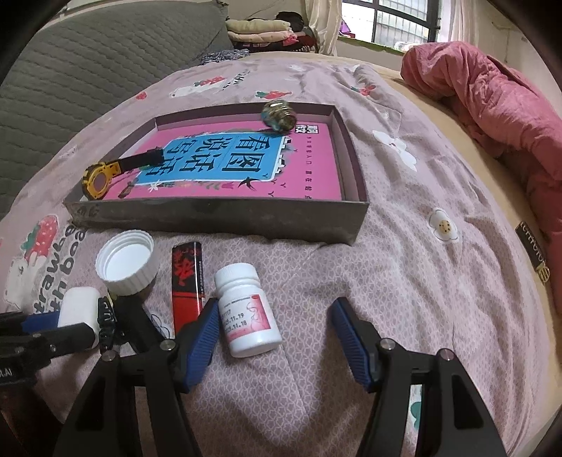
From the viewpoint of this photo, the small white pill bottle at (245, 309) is 10.3cm away.
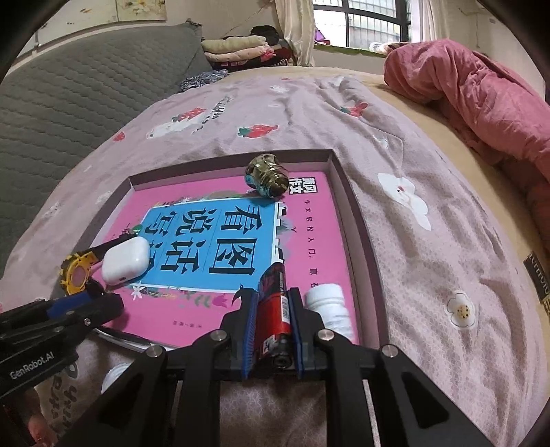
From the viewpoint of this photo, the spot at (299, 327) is 8.6cm away.
